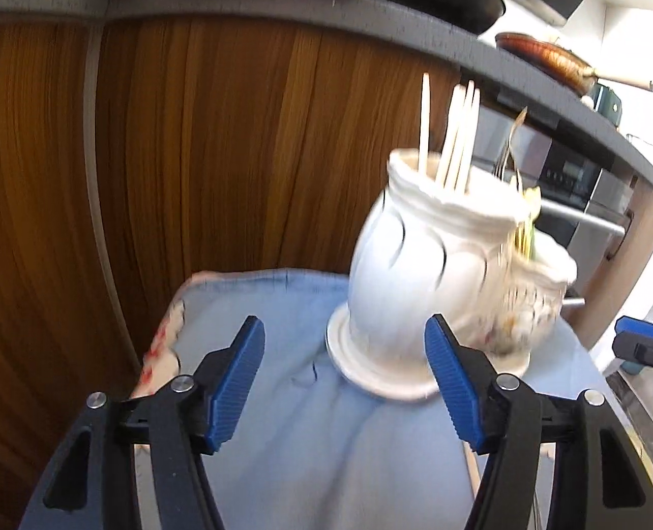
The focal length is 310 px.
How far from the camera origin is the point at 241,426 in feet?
0.546

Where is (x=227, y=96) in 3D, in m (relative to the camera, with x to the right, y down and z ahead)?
(-0.117, -0.192, 0.310)

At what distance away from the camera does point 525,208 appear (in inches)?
5.59

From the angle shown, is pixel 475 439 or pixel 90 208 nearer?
pixel 475 439

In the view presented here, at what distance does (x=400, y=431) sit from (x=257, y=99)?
35.4 cm

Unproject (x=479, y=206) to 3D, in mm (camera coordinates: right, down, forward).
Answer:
(68, -25, 125)

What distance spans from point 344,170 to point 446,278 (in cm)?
27.7

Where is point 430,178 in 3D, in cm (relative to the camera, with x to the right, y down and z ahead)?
(6.5, -5.4, 18.4)

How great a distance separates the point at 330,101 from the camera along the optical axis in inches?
13.04

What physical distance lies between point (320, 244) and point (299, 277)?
16.0cm

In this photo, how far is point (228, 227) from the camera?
40.9 cm

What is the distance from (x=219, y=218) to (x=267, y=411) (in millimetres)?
288

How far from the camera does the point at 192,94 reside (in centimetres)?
30.1

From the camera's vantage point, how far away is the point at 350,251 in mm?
458

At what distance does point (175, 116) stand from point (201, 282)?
8.23 inches

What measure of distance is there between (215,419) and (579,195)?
2.228 ft

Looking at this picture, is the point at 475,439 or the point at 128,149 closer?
the point at 475,439

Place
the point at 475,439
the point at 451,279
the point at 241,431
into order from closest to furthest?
the point at 475,439
the point at 451,279
the point at 241,431

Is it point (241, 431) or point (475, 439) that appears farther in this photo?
point (241, 431)

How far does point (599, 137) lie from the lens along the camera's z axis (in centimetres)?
35.8

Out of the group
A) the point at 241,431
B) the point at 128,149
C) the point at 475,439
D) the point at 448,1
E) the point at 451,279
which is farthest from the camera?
the point at 448,1

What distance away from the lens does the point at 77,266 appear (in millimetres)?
324

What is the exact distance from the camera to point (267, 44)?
0.281 metres
